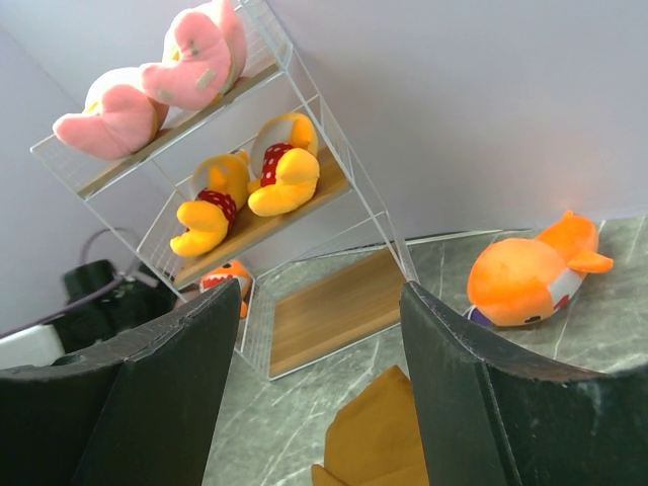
Question: In the real world, how wide is the orange shark near (522, 278) in cm?
Answer: 9.9 centimeters

Question: How long would the orange shark near (522, 278) be if I held it up to a ruler in cm?
Answer: 17.6 centimeters

Question: Need the closer of the yellow toy near (221, 179) and the orange shark near (522, 278) to the camera.
Answer: the orange shark

Question: how long the yellow toy near (221, 179) is in cm?
Answer: 17.2 centimeters

Question: If I drew a straight line from the brown cloth near (372, 450) to the orange shark near (522, 278), how long would it be in cm?
Answer: 25.4 centimeters

